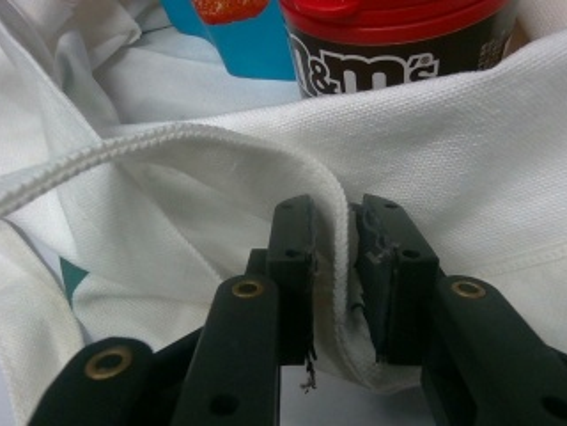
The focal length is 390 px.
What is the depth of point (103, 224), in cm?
11.2
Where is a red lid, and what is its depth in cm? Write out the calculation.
Location: (342, 22)
Endpoints: (287, 22), (475, 22)
Span in pixels = 475 - 287 = 188 px
Actual span ≈ 4.4 cm
Distance from the camera = focal length · actual span / span in pixels = 390 · 4.4 / 188 = 9.1 cm
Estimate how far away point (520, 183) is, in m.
0.114
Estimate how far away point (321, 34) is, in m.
0.093
